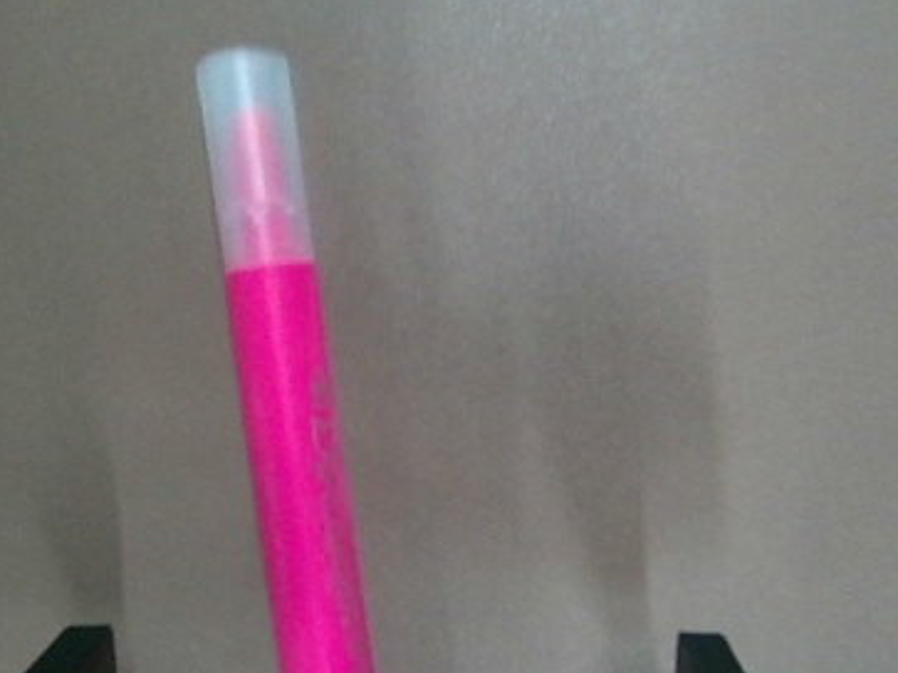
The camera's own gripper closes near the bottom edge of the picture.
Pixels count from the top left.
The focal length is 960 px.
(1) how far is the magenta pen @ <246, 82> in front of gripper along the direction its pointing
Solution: ~6 millimetres.
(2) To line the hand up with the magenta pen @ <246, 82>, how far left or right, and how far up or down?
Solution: Left: 26 millimetres, up: 97 millimetres.
